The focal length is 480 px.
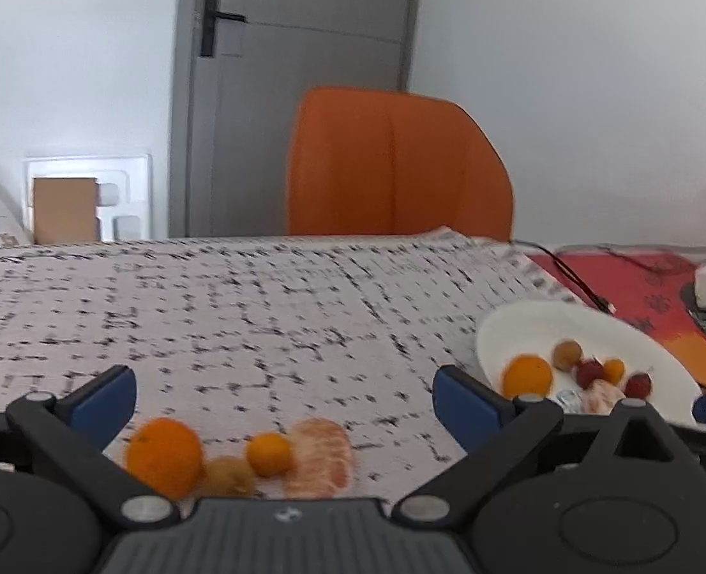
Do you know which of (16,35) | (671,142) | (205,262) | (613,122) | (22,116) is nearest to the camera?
(205,262)

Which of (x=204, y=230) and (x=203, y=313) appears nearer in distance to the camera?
(x=203, y=313)

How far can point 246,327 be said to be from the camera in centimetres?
35.7

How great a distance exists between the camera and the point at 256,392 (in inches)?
11.59

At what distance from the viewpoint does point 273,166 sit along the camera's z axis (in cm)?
168.3

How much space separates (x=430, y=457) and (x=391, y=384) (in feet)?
0.23

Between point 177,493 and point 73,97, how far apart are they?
1.57 metres

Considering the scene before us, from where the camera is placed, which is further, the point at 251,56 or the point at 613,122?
the point at 251,56

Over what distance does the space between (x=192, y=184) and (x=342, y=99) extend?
3.307 feet

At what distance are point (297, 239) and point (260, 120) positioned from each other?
121.6 cm

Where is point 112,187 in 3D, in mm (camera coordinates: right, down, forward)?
(-833, -343, 1474)

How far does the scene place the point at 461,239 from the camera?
60.7 cm

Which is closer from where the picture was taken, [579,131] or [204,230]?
[579,131]

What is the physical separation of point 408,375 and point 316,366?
0.221 ft

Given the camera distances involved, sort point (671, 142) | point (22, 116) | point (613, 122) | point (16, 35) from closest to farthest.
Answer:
point (671, 142) → point (613, 122) → point (16, 35) → point (22, 116)

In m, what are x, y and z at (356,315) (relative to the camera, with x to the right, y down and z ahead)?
(0.003, 0.024, 0.403)

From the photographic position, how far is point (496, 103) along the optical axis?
1.29 metres

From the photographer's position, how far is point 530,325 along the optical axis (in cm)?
38.0

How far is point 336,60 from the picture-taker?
5.216 ft

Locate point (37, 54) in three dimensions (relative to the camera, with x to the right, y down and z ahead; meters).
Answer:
(-1.025, -0.769, 1.175)

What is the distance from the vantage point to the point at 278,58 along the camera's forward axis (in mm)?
1507

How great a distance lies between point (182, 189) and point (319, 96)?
102.3cm

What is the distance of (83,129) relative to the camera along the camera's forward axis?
53.66 inches
